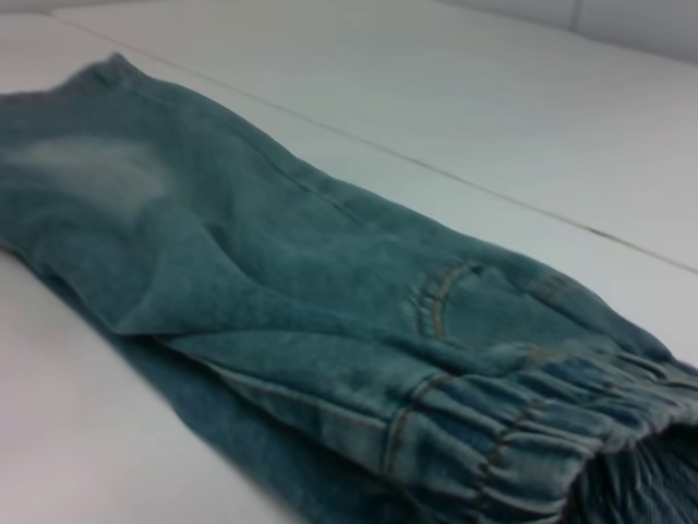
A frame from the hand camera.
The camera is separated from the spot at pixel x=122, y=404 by 24.1 cm.
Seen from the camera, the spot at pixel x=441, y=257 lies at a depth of 29.8 cm.
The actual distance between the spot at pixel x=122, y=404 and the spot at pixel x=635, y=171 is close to 41.4 cm.
